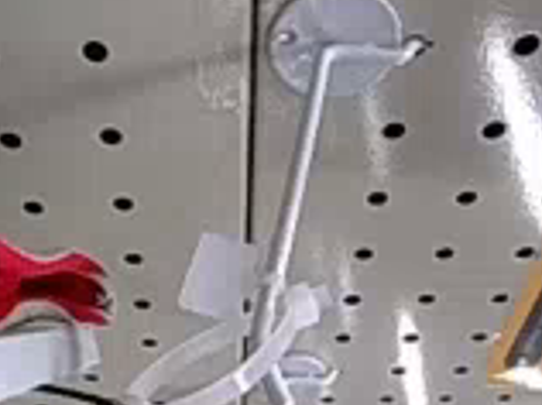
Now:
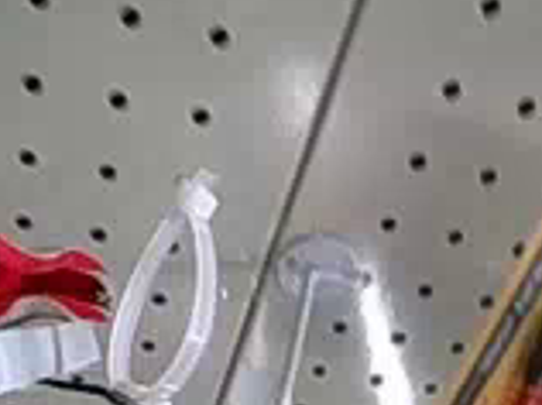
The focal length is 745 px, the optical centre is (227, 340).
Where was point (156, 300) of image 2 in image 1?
[112, 137]
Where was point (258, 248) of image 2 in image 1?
[234, 26]
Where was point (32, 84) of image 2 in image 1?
out of view
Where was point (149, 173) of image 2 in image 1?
out of view
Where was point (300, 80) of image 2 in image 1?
out of view
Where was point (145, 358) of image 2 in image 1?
[127, 220]
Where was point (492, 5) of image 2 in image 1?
out of view
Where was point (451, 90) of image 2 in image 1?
out of view
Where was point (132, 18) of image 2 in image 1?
out of view
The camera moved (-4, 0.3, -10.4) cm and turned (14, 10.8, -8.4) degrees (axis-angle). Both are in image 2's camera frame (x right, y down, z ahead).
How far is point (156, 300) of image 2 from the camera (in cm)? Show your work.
Same point in image 1: (112, 137)
Lens distortion: small
Corrected for the turn = (112, 137) rotated by (-14, -10.8, 8.4) degrees = (-12, 294)
Disparity in x = -12 − 156 = -168 px
Pixels from centre = -12 − 227 = -239 px
Depth = (focal length × move right − pixels from centre × move ahead) ÷ disparity = (745 × (-4) − (-239) × (-10.4)) ÷ (-168) = (-2980 − 2485.6) ÷ (-168) = -5465.6 ÷ (-168) = 32.5 cm
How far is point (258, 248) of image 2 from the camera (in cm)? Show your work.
Same point in image 1: (234, 26)
Lens distortion: small
Corrected for the turn = (234, 26) rotated by (-14, -10.8, 8.4) degrees = (127, 216)
Disparity in x = 127 − 258 = -131 px
Pixels from centre = 127 − 227 = -100 px
Depth = (focal length × move right − pixels from centre × move ahead) ÷ disparity = (745 × (-4) − (-100) × (-10.4)) ÷ (-131) = (-2980 − 1040) ÷ (-131) = -4020 ÷ (-131) = 30.7 cm
